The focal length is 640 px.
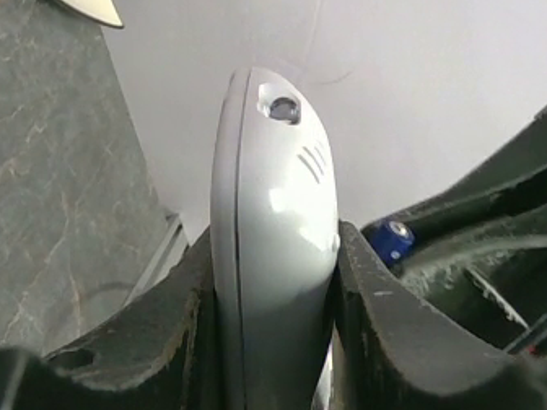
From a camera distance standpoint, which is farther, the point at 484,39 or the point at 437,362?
the point at 484,39

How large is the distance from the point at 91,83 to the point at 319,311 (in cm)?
57.5

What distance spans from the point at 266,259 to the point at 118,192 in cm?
55.5

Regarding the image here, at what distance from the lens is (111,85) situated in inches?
27.25

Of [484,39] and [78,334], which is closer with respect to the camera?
[78,334]

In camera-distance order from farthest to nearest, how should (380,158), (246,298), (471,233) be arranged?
1. (380,158)
2. (471,233)
3. (246,298)

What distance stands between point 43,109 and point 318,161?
17.81 inches

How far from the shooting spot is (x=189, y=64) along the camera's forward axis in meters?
0.75

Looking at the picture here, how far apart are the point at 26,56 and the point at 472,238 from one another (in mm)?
422

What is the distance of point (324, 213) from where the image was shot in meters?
0.10

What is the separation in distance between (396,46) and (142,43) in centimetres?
30.0

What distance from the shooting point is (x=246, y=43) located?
74.4cm

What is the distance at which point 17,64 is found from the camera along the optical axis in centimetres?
48.3

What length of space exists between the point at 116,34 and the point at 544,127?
1.963 feet

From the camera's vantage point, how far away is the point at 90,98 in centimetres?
61.9

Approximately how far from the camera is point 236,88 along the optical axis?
0.11 meters

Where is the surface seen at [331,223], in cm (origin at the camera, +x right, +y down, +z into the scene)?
(1.0, 0.3, 10.7)

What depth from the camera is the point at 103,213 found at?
582 mm

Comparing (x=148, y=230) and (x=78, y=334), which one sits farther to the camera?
(x=148, y=230)

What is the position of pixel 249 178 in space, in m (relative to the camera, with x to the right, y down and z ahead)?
(-0.004, -0.004, 0.098)

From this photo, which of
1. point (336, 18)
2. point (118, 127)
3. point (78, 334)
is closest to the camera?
point (78, 334)

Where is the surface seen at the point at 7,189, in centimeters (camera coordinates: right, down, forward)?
(-17.6, -1.1, 42.7)

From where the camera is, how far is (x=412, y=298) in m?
0.10
